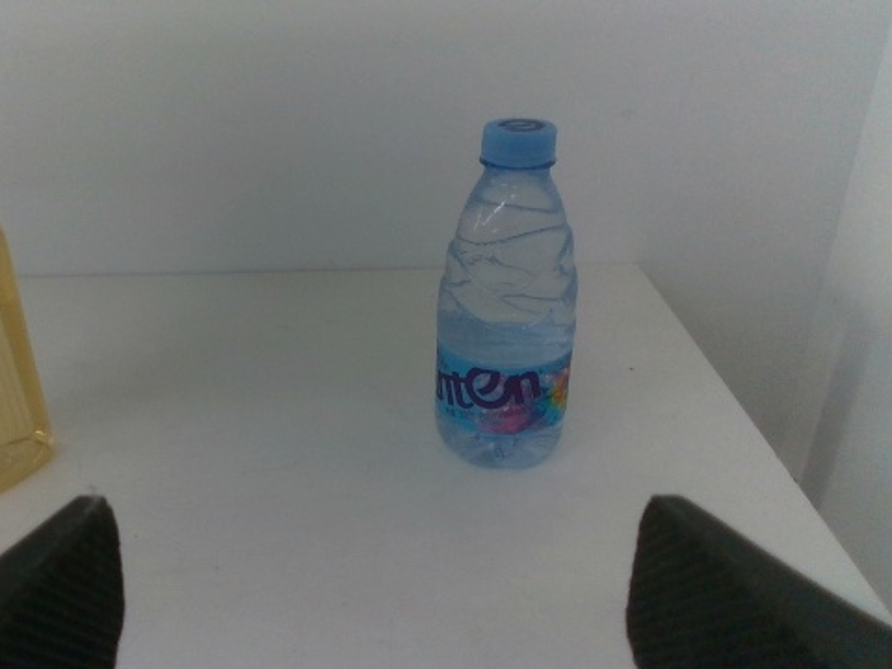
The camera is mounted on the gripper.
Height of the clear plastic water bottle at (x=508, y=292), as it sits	164 mm.
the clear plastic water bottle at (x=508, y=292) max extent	162 mm.
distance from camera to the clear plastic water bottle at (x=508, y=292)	368 mm.
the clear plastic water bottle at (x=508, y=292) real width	59 mm.
